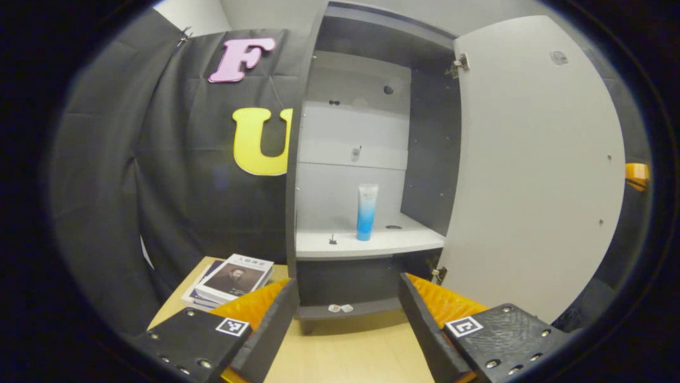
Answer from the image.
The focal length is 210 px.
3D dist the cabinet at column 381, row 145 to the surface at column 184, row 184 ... 62.3 cm
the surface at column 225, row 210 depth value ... 58.0 cm
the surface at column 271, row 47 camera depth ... 50.1 cm
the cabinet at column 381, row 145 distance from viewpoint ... 45.6 cm
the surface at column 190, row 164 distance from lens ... 52.2 cm
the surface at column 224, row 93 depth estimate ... 51.7 cm
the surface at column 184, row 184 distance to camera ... 52.3 cm
